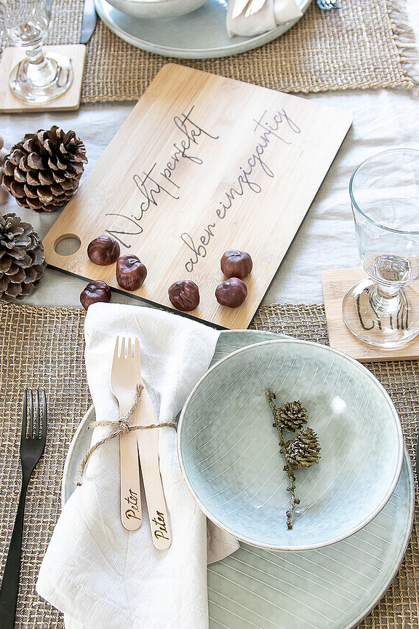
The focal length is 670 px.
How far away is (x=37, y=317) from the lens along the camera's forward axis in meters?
0.82

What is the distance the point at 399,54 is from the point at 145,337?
25.2 inches

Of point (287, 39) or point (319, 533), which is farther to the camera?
point (287, 39)

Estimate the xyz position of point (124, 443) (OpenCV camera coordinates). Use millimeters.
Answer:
(-84, 126, 653)

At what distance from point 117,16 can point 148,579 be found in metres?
0.88

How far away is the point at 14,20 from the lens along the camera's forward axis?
928 mm

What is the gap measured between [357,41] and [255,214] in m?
0.38

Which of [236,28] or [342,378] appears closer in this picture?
[342,378]

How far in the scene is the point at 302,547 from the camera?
1.83ft

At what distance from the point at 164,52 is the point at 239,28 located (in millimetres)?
122

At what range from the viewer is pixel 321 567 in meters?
0.61

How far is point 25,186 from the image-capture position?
0.86 m

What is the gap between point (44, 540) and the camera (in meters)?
0.67

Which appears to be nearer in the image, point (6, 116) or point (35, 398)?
point (35, 398)

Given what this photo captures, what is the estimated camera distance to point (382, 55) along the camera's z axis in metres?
1.03

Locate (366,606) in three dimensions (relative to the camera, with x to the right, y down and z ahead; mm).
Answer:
(139, 258, 592)

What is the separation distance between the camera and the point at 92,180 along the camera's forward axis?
0.93 meters

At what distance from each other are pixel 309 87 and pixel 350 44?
115 millimetres

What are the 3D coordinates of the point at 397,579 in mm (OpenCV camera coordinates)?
(178, 251, 634)

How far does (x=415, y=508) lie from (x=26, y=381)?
45 cm

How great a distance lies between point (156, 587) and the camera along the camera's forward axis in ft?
1.92

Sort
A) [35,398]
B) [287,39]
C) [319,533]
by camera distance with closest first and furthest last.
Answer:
[319,533] → [35,398] → [287,39]

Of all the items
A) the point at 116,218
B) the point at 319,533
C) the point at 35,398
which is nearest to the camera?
the point at 319,533
